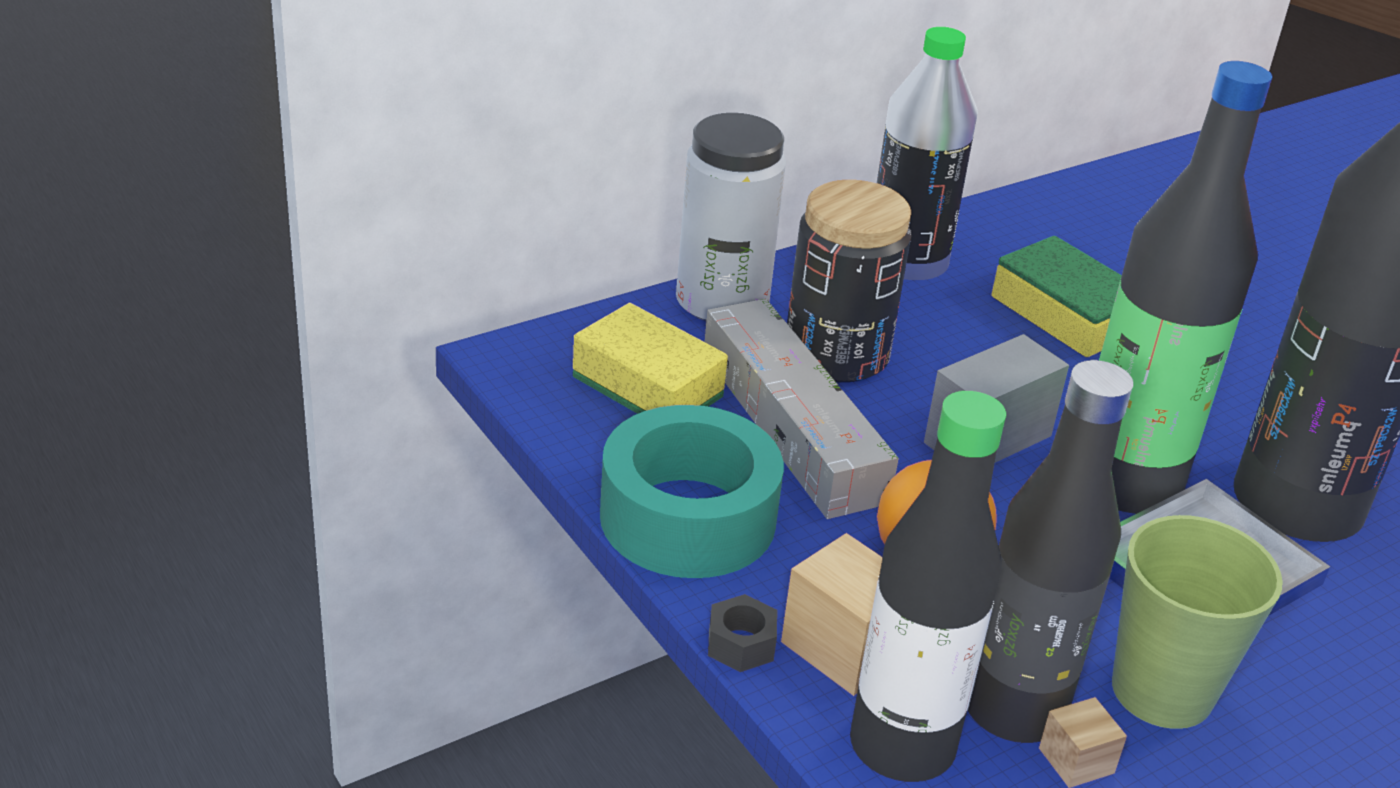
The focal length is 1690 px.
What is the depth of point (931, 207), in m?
1.290
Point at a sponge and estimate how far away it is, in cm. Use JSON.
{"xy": [647, 362], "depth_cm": 114.8}
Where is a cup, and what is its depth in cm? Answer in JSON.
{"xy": [1178, 640], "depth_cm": 91.2}
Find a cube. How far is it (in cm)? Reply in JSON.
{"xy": [1082, 742], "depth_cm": 90.7}
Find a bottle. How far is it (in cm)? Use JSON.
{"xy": [930, 149], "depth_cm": 126.0}
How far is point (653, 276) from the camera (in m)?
1.627
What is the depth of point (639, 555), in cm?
103.3
